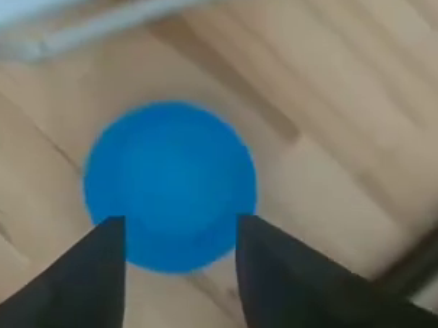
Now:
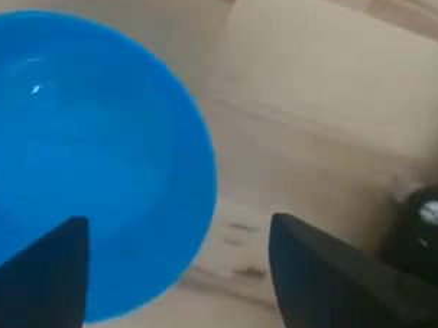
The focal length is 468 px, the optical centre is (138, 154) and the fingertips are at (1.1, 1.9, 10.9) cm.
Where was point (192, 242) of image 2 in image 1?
[211, 256]
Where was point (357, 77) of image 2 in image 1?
[338, 211]
